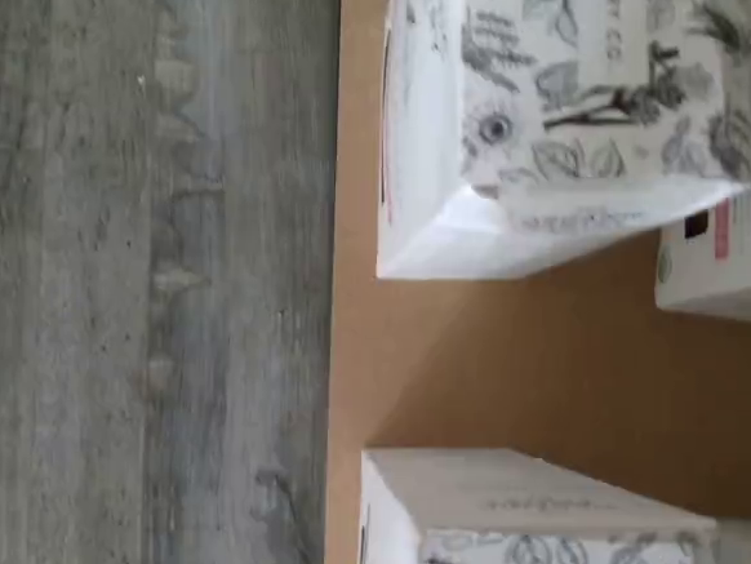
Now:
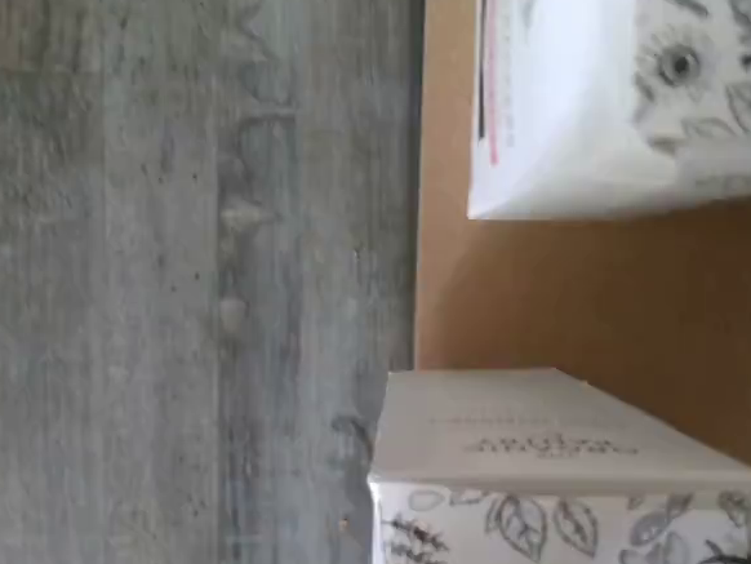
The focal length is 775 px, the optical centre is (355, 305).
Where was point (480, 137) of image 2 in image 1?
[382, 202]
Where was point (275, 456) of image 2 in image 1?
[199, 511]
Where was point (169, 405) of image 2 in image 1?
[96, 462]
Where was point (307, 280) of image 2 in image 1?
[233, 340]
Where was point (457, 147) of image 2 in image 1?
[366, 216]
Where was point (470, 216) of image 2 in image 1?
[378, 275]
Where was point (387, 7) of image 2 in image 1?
[309, 96]
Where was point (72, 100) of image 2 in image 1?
[14, 172]
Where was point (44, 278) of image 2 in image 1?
out of view
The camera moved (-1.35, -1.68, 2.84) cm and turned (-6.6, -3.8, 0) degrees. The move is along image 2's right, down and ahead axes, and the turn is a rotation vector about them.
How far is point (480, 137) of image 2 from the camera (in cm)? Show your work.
In image 1: (382, 202)
Lens distortion: small
Without the rotation = (382, 202) rotated by (6.6, 3.8, 0) degrees = (435, 109)
Parallax in x = 435 − 480 = -45 px
Pixels from centre = 435 − 355 = 80 px
Depth = (focal length × move right − pixels from centre × move ahead) / parallax = (775 × (-1.35) − 80 × 2.84) / (-45) = (-1046.25 − 227.2) / (-45) = -1273.45 / (-45) = 28.3 cm
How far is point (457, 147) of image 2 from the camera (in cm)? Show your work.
In image 1: (366, 216)
Lens distortion: small
Without the rotation = (366, 216) rotated by (6.6, 3.8, 0) degrees = (418, 123)
Parallax in x = 418 − 457 = -39 px
Pixels from centre = 418 − 355 = 63 px
Depth = (focal length × move right − pixels from centre × move ahead) / parallax = (775 × (-1.35) − 63 × 2.84) / (-39) = (-1046.25 − 178.92) / (-39) = -1225.17 / (-39) = 31.4 cm
